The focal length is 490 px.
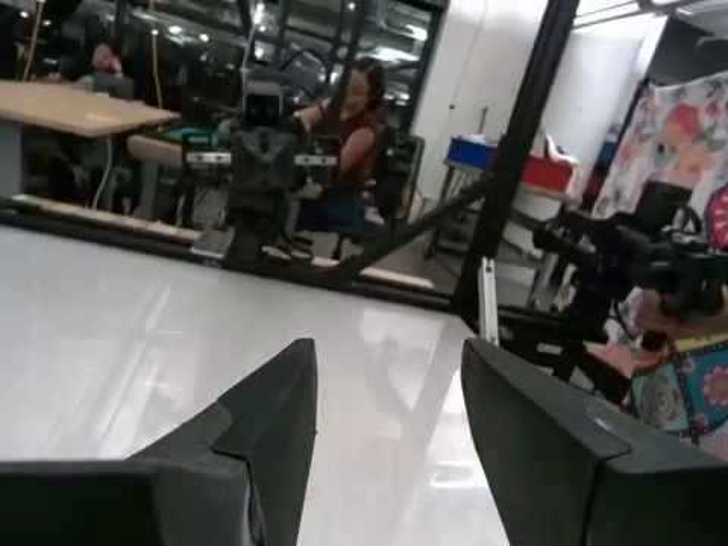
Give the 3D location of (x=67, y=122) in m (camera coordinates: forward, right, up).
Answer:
(1.730, -1.077, 0.548)

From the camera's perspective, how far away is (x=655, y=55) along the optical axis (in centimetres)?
462.6

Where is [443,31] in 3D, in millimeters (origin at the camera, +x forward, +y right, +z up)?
(4858, 775, 2374)

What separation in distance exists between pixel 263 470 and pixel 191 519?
21mm

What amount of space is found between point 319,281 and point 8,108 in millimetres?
1620

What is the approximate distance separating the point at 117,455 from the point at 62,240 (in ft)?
1.63

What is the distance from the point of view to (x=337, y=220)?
2681 millimetres

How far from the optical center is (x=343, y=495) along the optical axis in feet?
1.15

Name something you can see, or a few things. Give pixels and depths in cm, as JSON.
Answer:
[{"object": "person", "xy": [355, 129], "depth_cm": 226.8}]

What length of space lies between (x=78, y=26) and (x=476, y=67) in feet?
11.81

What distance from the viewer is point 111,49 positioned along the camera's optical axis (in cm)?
403.1

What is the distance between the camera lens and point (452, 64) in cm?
491.1

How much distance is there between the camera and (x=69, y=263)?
62.0cm

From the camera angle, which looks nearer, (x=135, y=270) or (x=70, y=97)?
(x=135, y=270)

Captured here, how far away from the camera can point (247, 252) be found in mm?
765

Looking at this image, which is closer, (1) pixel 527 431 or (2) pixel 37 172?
(1) pixel 527 431

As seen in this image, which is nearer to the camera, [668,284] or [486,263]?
[668,284]

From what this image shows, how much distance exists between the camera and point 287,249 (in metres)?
0.80
